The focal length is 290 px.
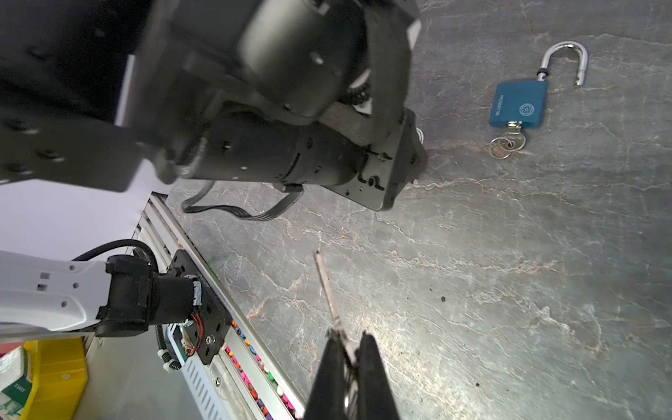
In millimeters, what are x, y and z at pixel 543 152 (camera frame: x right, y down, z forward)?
(168, -44, 225)

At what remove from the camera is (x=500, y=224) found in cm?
23.6

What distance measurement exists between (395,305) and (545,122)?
0.196 m

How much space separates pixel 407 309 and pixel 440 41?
26.4cm

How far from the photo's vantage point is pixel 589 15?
0.220 m

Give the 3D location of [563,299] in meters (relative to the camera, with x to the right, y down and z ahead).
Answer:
(0.161, 0.059, 0.203)

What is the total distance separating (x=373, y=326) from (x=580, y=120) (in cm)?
24.1

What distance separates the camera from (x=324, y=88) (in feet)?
0.333

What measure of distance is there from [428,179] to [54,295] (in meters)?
0.390

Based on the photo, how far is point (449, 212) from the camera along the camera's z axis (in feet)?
0.862

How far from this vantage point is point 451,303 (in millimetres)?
248

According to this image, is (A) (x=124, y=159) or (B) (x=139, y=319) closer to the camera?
(A) (x=124, y=159)

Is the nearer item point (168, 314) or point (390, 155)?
point (390, 155)

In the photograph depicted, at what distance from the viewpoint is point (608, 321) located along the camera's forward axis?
0.187m

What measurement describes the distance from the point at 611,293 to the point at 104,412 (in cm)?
78.4

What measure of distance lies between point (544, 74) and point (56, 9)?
30.0cm

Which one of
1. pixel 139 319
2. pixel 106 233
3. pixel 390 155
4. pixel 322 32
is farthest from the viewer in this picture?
pixel 106 233

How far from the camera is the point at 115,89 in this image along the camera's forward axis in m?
0.108

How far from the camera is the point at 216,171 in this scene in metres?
0.132

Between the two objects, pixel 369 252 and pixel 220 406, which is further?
pixel 220 406

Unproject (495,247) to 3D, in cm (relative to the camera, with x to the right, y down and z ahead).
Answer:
(13.1, 2.8, 23.5)

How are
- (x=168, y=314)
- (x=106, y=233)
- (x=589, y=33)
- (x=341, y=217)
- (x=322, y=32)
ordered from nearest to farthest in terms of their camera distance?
(x=322, y=32) < (x=589, y=33) < (x=341, y=217) < (x=168, y=314) < (x=106, y=233)

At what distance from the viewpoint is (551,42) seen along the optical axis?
0.235 metres
